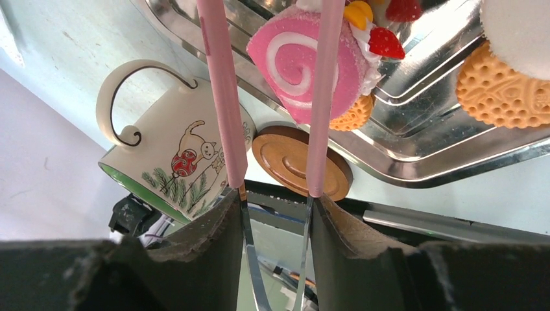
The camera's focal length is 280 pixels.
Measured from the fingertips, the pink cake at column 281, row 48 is 7.1 cm away.
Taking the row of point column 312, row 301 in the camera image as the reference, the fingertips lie above it.
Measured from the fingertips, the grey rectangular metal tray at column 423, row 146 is 11.3 cm away.
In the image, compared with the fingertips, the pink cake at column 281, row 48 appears higher.
